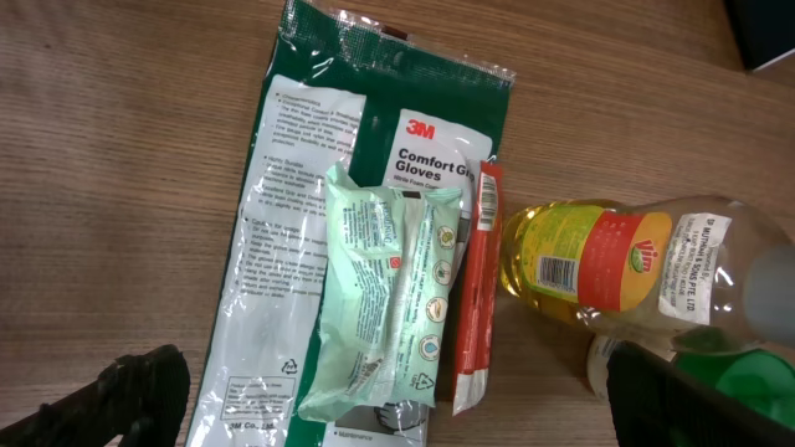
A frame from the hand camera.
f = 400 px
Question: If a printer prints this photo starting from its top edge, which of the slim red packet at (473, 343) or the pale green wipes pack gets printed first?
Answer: the pale green wipes pack

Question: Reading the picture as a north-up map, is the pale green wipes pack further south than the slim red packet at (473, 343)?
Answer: no

